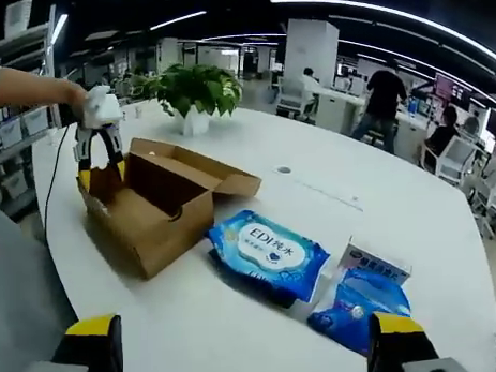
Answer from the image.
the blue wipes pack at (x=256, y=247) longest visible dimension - 17.4 centimeters
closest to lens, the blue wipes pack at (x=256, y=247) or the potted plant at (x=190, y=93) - The blue wipes pack
